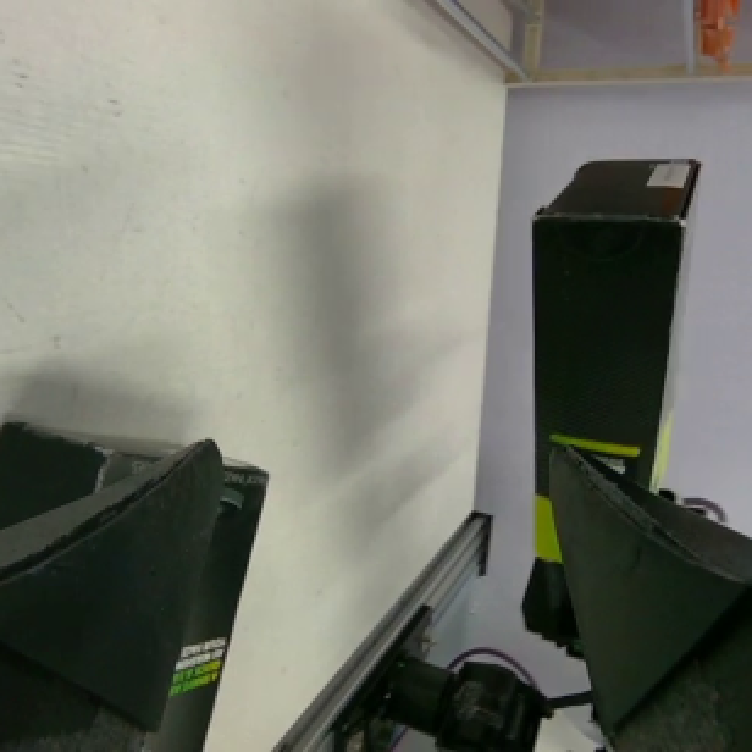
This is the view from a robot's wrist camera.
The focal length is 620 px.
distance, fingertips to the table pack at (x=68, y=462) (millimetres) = 121
